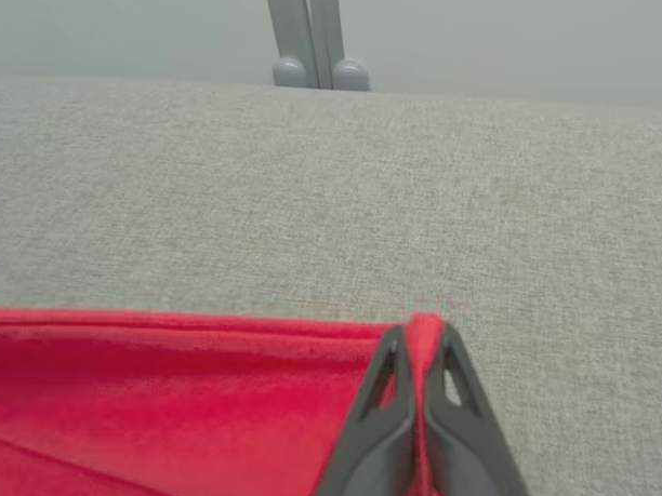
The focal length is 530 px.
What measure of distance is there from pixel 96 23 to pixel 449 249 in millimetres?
605

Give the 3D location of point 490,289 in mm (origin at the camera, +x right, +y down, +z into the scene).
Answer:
(59, 15, 191)

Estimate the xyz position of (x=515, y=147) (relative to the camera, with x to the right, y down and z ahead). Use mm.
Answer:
(92, -50, 261)

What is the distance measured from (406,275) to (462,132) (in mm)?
111

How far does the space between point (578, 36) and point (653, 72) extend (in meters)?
0.088

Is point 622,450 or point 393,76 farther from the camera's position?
point 393,76

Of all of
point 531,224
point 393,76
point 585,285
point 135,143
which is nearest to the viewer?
point 585,285

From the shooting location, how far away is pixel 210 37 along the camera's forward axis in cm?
63.4

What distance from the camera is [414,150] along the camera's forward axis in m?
0.264

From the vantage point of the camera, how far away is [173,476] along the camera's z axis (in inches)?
5.73

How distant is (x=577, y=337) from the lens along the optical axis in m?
0.172

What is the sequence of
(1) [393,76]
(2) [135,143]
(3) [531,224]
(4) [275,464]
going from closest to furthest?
(4) [275,464] < (3) [531,224] < (2) [135,143] < (1) [393,76]

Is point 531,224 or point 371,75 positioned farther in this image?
point 371,75

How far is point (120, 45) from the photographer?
2.212 ft

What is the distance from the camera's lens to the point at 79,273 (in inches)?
8.50

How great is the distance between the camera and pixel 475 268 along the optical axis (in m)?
0.199

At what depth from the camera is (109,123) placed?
30.4 centimetres

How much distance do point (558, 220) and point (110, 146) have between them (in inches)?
8.58

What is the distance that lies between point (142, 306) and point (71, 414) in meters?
0.048

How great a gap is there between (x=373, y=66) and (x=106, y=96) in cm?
34.5

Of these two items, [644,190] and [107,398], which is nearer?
[107,398]

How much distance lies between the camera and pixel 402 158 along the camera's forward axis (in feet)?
0.846

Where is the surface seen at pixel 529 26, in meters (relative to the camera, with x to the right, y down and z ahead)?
(0.197, -0.220, 0.526)
